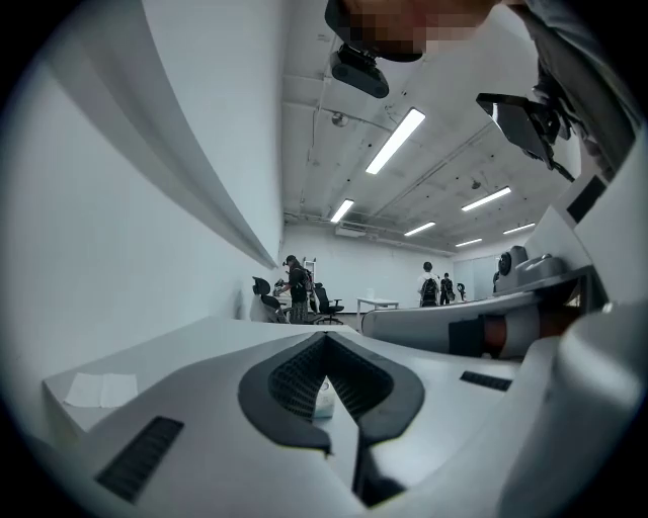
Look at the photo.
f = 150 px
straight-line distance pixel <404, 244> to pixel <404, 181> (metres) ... 2.90
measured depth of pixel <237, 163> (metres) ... 0.76
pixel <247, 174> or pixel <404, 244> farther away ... pixel <404, 244>
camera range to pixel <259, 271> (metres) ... 2.52
